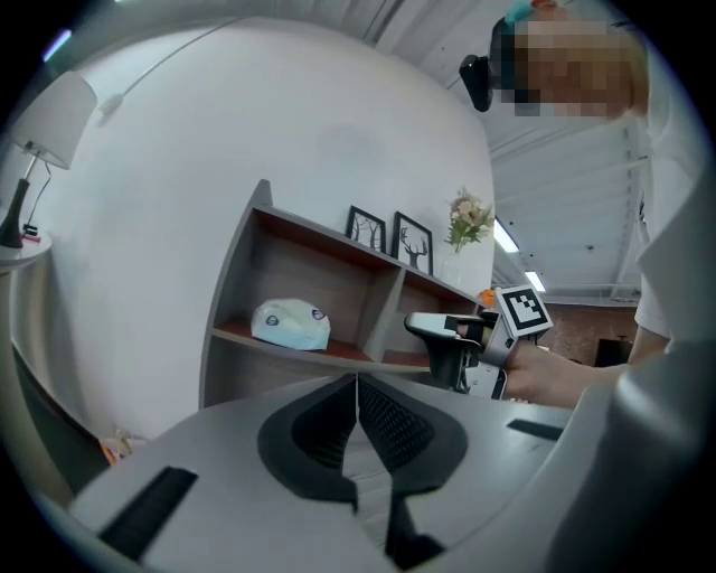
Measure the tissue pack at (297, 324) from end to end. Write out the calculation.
Physical span ≈ 13.8 cm
Edge pixels: (253, 313), (329, 332)
Span in the image = sqrt((329 - 253)^2 + (332 - 313)^2) = 78 px
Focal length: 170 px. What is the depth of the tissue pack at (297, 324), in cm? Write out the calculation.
Distance from the camera = focal length * physical span / span in the image = 170 * 13.8 / 78 = 30.1 cm
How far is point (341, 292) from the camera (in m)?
0.436
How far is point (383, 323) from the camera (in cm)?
35.9
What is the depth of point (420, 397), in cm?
7.0
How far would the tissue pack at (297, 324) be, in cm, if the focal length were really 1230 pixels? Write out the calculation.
Distance from the camera = focal length * physical span / span in the image = 1230 * 13.8 / 78 = 217.6 cm
